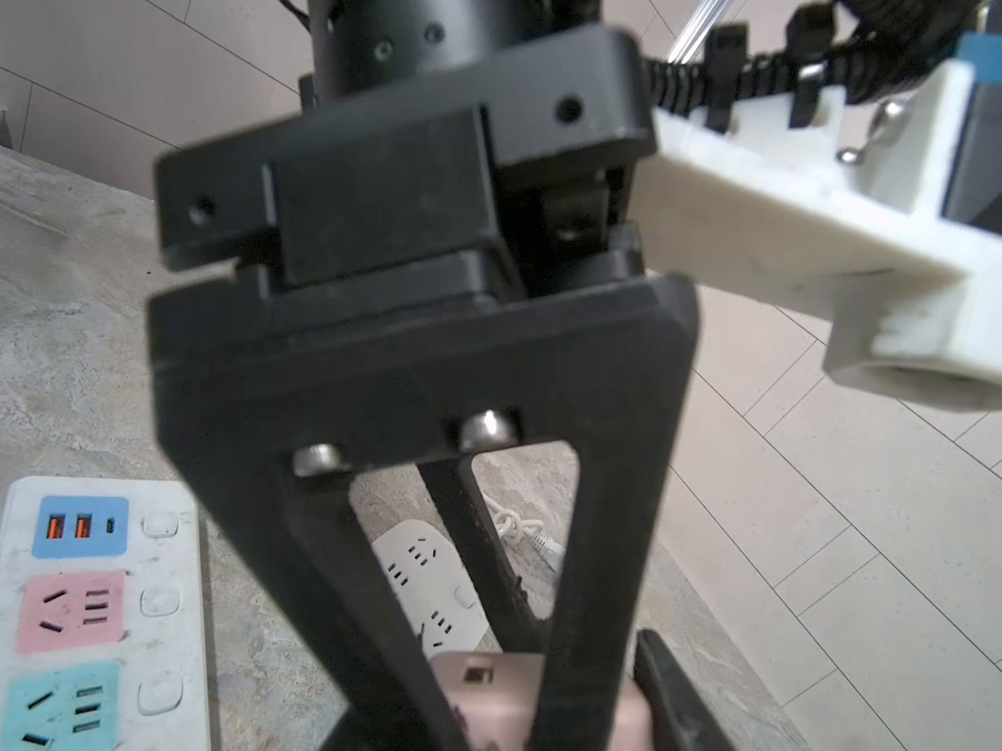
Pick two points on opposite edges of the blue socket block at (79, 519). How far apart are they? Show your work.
True span ≈ 3.0 cm
Opposite edges: (79, 556), (80, 496)
Span in the image = sqrt((80 - 79)^2 + (556 - 496)^2) = 60 px
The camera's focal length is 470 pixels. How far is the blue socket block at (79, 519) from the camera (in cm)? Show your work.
Depth = focal length * true span / span in the image = 470 * 3.0 / 60 = 23.5 cm
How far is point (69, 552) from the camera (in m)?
0.22
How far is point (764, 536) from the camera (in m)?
0.63
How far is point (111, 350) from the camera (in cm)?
36.2
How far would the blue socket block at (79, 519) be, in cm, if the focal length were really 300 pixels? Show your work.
Depth = focal length * true span / span in the image = 300 * 3.0 / 60 = 15.0 cm
